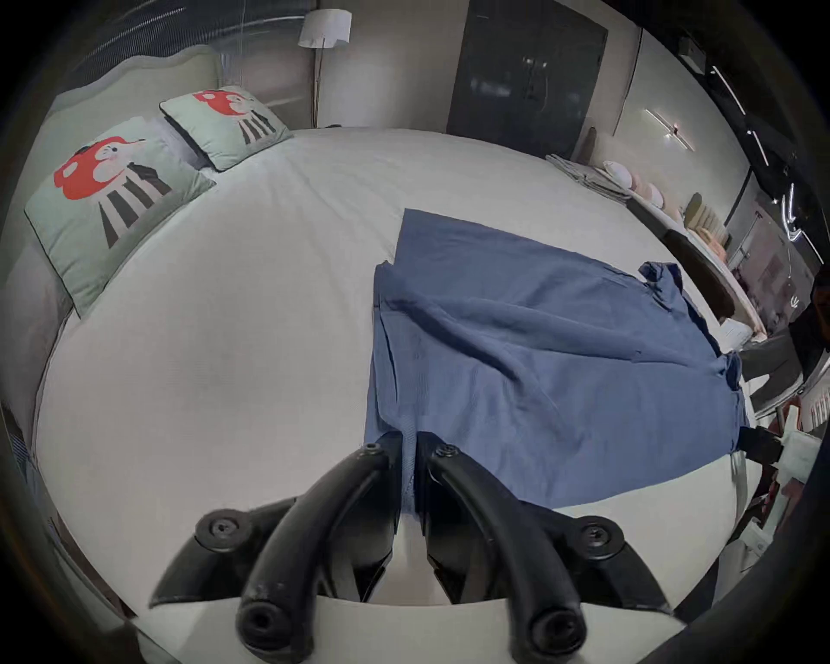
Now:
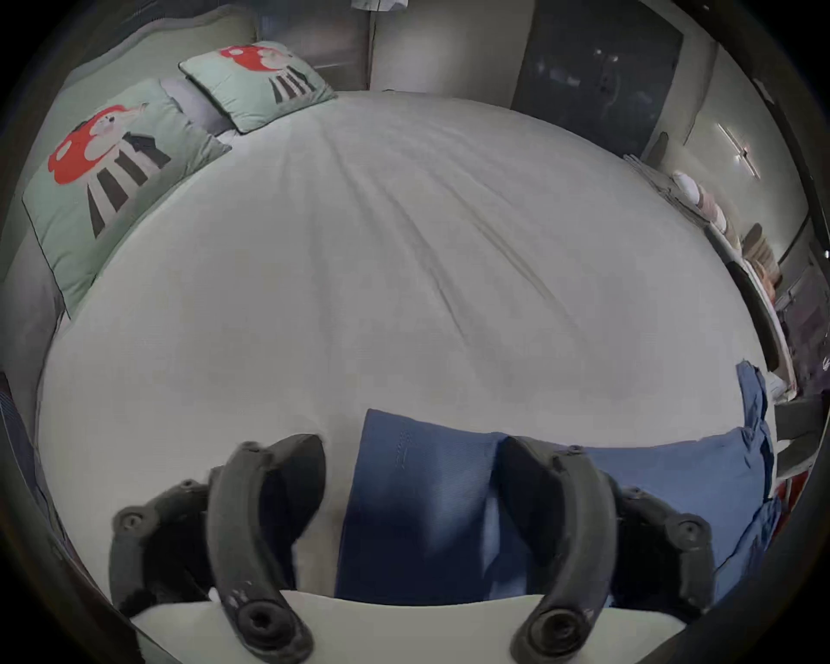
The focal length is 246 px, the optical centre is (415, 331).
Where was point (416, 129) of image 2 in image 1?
[364, 161]
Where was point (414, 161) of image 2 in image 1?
[366, 185]
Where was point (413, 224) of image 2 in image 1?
[371, 221]
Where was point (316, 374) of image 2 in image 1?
[327, 290]
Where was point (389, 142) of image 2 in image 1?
[346, 173]
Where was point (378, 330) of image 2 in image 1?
[359, 269]
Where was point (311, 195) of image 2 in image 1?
[301, 211]
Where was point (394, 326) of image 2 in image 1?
[367, 266]
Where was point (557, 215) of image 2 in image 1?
[465, 206]
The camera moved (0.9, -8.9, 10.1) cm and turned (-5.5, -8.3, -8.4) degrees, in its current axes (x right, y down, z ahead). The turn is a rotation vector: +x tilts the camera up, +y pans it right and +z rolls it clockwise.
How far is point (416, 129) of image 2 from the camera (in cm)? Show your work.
Match in image 1: (364, 161)
Lens distortion: too large to triangulate
Depth ≈ 31.7 cm
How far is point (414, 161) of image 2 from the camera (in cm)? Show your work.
Match in image 1: (366, 185)
Lens distortion: too large to triangulate
Depth ≈ 23.8 cm
